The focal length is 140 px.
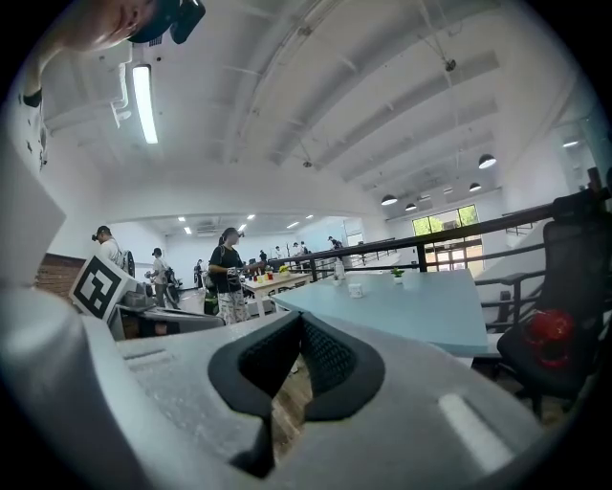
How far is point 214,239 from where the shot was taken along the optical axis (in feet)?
20.184

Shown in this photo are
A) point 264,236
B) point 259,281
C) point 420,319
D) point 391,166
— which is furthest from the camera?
point 264,236

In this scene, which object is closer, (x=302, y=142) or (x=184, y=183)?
(x=184, y=183)

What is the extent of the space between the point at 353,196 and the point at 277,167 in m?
3.227

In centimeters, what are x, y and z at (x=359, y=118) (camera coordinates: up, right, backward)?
(291.8, 130.1, -264.9)

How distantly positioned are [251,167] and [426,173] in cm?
651.0

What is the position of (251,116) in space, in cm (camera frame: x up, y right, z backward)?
(241.3, -98.0, -215.5)

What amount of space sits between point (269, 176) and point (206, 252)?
4692mm

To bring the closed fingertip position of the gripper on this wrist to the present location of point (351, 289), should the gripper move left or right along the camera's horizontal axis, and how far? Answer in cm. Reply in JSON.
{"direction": "right", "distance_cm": 27.7}

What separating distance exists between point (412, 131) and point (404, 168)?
1941 millimetres

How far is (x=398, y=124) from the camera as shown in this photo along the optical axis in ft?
8.802

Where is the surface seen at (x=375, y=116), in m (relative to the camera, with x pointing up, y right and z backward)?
(2.990, 1.697, -2.564)

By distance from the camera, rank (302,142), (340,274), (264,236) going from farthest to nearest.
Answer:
(264,236) → (302,142) → (340,274)

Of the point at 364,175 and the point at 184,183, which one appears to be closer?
the point at 184,183

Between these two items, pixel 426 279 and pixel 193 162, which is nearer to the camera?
pixel 426 279

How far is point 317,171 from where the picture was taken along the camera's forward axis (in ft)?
15.308

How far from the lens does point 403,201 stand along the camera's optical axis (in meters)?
6.075

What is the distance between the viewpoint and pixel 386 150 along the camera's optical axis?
12.246 feet

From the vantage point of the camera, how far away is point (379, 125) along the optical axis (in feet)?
8.683

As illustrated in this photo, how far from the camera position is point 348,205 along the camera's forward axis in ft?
17.287

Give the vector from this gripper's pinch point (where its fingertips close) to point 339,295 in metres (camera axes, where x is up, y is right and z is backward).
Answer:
(-0.281, 0.239, -0.770)

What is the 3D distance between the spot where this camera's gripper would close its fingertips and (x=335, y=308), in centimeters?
67.0

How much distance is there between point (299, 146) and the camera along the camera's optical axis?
3.380 meters

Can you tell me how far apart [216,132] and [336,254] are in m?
3.170

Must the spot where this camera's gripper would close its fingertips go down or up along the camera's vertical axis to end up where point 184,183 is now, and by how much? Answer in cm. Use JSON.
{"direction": "up", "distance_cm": 136.1}

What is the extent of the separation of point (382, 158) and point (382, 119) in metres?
1.679

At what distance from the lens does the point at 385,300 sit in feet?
2.075
